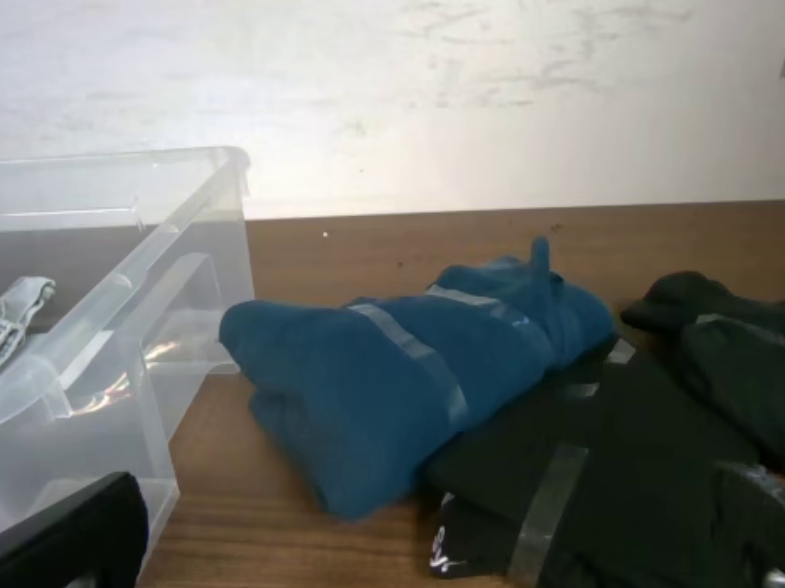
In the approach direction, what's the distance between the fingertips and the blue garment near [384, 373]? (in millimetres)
154
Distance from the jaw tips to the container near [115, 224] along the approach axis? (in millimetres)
302
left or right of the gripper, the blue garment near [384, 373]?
left
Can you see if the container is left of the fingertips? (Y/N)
Y
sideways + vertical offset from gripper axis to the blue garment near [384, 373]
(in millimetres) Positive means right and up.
-10, -70
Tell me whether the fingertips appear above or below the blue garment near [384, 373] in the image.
below
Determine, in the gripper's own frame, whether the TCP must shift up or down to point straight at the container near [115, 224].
down
